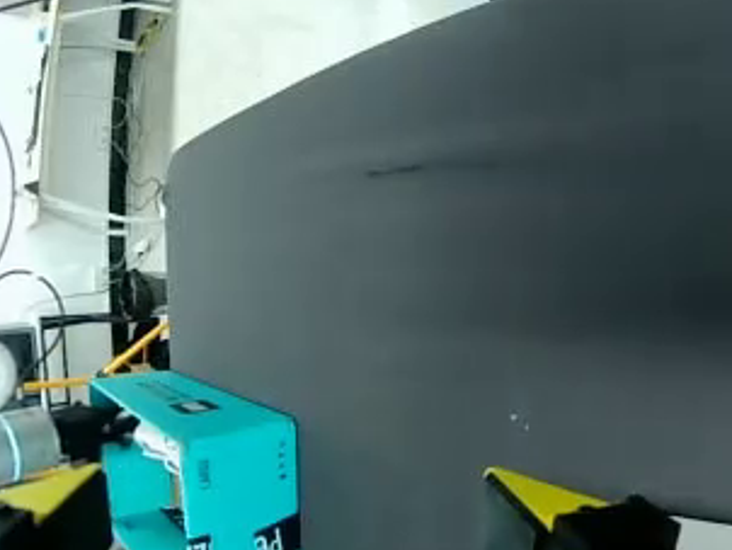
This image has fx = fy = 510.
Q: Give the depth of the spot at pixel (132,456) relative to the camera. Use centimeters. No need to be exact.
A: Estimated at 82 centimeters.
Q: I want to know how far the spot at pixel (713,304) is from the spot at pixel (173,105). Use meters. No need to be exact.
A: About 2.87 meters, straight-line.
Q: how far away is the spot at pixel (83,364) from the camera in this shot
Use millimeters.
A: Around 2934 millimeters.
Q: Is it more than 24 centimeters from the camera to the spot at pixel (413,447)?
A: Yes
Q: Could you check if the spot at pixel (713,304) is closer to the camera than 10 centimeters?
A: No
